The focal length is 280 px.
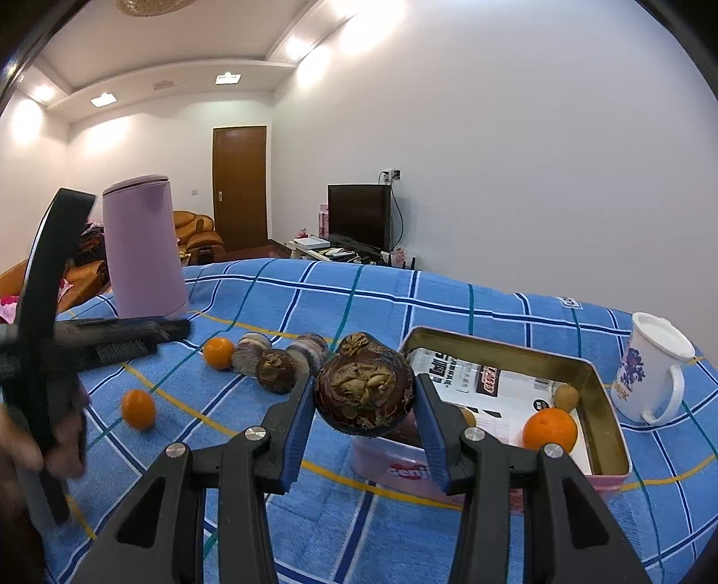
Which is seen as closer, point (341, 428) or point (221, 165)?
point (341, 428)

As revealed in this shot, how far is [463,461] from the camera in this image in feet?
0.218

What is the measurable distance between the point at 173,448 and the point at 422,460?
127mm

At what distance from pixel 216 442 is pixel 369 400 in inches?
6.26

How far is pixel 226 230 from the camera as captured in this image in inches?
154.04

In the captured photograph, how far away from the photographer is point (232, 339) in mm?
321

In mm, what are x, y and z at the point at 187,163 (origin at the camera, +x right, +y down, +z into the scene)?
(-2656, -2225, 3126)

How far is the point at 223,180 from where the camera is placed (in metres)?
3.582

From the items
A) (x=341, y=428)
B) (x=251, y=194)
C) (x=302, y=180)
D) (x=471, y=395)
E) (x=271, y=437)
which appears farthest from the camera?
(x=251, y=194)

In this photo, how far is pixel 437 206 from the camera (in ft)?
4.960

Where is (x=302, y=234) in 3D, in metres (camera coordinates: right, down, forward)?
(-0.592, -0.740, 2.587)

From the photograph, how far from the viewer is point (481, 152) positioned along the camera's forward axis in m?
1.164

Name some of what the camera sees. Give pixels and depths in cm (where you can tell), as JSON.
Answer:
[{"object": "small tan round fruit", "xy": [567, 396], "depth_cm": 20.1}, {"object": "blue motif", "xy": [632, 365]}, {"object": "blue checked tablecloth", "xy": [448, 297], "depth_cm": 34.1}, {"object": "tall lilac cylindrical container", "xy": [142, 248], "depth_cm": 29.5}]

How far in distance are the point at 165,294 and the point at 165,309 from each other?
0.024 metres

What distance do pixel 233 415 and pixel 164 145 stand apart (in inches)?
181.64

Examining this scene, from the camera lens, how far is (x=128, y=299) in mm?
304

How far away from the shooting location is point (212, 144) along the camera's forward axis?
3236 millimetres

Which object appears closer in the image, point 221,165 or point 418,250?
point 418,250
